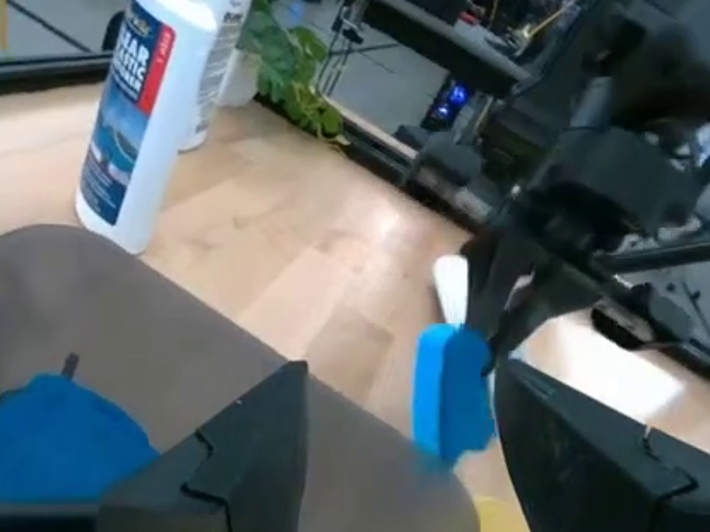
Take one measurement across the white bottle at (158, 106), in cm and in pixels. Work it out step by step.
Physical span ≈ 5.3 cm
Edge pixels: (102, 90), (191, 116)
Span in the image = sqrt((191 - 102)^2 + (116 - 90)^2) = 93 px
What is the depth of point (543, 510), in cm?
8.6
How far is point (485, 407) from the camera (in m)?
0.281
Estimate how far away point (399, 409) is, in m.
0.349
